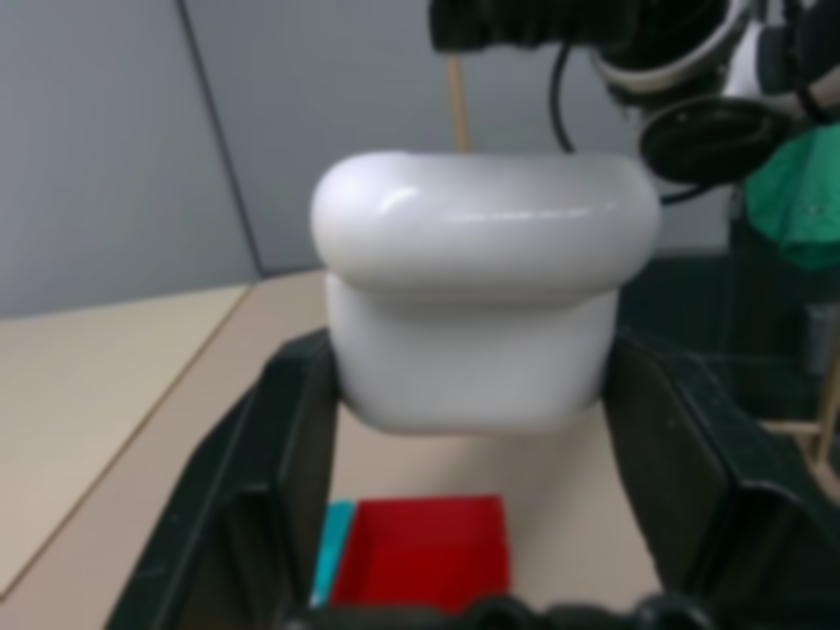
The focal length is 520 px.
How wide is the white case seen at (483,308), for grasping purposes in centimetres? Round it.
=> ~5 cm
